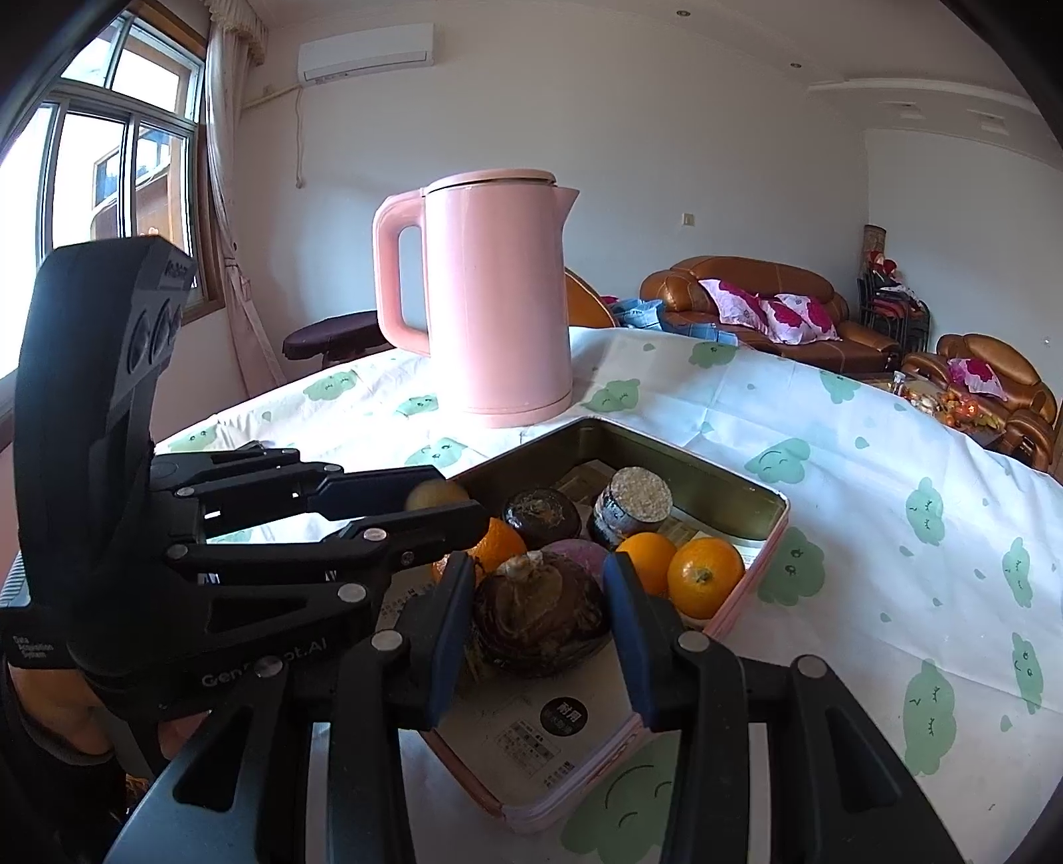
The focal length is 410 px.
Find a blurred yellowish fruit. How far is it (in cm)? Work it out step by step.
Pixel: (436, 496)
Opposite edges: (407, 497), (464, 489)
Span in the image = √((464 − 407)² + (497 − 489)²) = 58 px
True span ≈ 2.3 cm
Distance = focal length × true span / span in the image = 410 × 2.3 / 58 = 16.3 cm
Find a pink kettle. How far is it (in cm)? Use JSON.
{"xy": [495, 293], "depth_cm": 31.7}
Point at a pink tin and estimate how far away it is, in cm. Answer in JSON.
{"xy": [765, 492], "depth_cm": 19.7}
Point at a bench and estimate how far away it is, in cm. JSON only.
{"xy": [864, 479], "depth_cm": 25.7}
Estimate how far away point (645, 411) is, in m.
0.377
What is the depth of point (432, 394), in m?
0.444
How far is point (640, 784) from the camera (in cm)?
11.3
